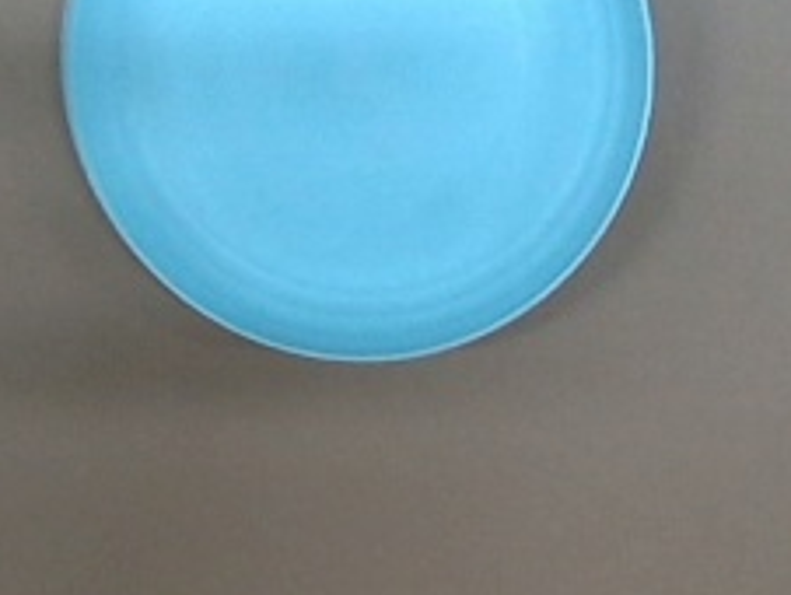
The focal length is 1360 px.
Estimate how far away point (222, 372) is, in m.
0.518
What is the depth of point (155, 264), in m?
0.490
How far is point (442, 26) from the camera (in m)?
0.471
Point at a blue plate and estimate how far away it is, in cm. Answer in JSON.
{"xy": [362, 33], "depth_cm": 47.4}
